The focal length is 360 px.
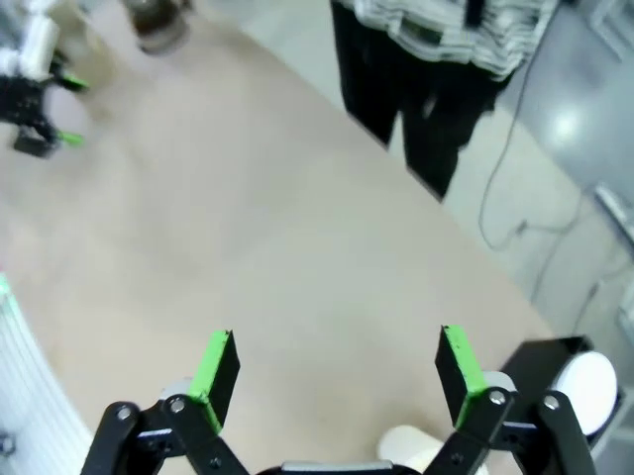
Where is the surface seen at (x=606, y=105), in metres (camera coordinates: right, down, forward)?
(1.795, -0.872, 1.586)

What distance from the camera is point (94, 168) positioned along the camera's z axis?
49.5 centimetres

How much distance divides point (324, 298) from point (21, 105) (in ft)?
1.532

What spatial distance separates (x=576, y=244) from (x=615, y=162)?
0.661 meters

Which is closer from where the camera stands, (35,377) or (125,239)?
(125,239)

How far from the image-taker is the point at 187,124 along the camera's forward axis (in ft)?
1.674

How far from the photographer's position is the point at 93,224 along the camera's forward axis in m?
0.474

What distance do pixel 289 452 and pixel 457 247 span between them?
34.8 cm

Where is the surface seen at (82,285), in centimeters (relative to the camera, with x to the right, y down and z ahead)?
(-34.7, 5.9, 45.2)

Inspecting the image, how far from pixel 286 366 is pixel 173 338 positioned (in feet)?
0.502

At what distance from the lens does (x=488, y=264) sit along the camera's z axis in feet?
1.511

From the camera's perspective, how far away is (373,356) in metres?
0.433

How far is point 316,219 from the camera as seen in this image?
47.5cm

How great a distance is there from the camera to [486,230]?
1414 millimetres

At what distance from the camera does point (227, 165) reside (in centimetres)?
49.3

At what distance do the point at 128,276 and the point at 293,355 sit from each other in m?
0.254

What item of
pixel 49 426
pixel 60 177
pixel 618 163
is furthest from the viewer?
pixel 618 163

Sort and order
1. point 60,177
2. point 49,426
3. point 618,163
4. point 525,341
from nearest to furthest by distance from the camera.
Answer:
point 525,341
point 60,177
point 49,426
point 618,163

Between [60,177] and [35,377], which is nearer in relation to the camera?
[60,177]

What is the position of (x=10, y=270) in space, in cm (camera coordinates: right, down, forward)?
(-52.9, 4.3, 45.6)

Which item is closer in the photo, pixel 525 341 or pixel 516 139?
pixel 525 341

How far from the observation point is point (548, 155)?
1.504 meters

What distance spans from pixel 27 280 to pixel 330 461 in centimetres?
54.1
